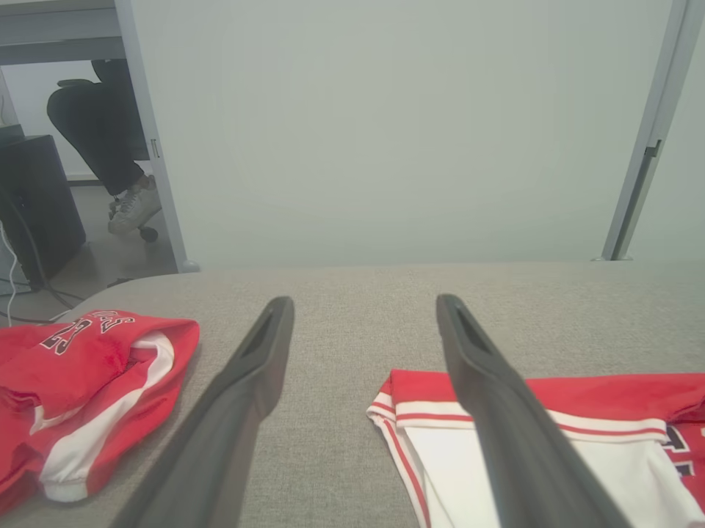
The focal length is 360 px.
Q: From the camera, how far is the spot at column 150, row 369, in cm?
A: I'd say 27 cm.
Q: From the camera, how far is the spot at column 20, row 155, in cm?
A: I'd say 123 cm.
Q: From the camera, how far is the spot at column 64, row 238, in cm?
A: I'd say 148 cm.
